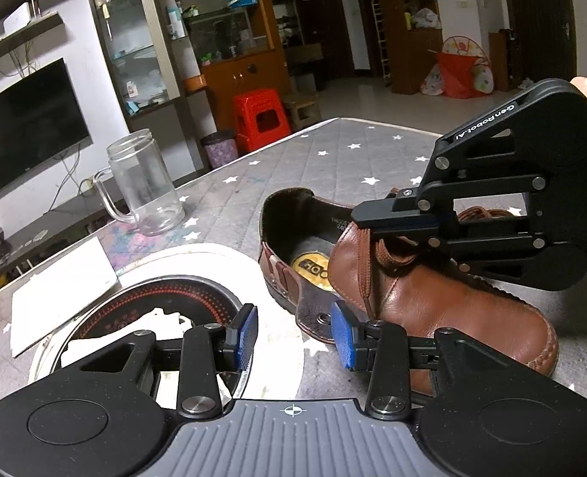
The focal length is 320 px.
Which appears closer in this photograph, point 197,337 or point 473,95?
point 197,337

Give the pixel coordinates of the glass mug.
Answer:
[144, 192]

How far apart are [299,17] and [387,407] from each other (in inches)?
176.31

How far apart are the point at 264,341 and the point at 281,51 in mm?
2895

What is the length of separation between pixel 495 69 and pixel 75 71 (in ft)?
13.686

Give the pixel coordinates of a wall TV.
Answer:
(19, 132)

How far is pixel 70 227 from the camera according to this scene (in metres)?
1.484

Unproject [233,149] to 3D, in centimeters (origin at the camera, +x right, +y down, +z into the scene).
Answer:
(-39.7, -58.7, 206.2)

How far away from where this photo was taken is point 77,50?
144.1cm

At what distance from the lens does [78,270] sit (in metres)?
0.380

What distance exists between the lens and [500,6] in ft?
8.516

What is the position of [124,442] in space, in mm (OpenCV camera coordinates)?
(-32, 38, 45)

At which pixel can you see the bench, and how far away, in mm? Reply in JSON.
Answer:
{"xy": [338, 158], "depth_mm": 494}

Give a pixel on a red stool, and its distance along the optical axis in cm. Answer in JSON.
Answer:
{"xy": [261, 114], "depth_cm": 228.2}

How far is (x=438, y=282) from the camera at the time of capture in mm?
157

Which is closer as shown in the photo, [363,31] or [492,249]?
[492,249]

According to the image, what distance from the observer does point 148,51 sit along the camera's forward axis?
1.532 metres

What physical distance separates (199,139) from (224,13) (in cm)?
115.9

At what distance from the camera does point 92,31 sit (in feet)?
4.723

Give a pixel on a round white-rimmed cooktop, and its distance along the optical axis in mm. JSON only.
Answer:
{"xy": [157, 296], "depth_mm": 316}

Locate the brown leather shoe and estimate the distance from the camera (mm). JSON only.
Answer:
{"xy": [425, 304], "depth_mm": 153}

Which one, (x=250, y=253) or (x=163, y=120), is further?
(x=163, y=120)

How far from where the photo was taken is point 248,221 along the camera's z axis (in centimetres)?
39.6
